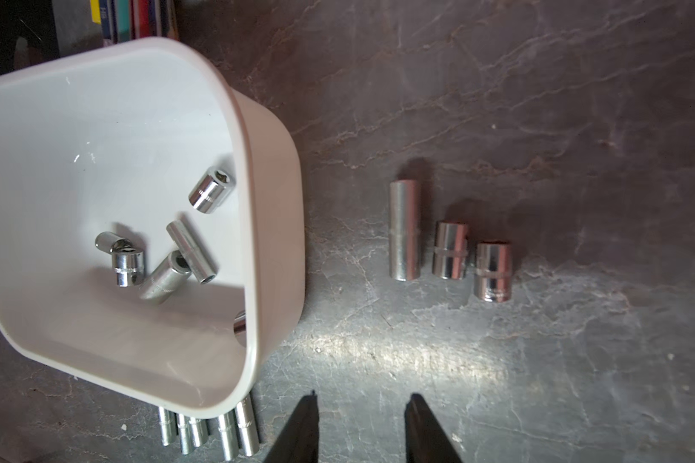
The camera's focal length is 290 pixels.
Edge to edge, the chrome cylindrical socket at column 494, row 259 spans 0.016m.
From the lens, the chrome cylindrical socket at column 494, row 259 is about 0.131m away.
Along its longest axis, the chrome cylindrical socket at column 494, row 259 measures 0.027m.
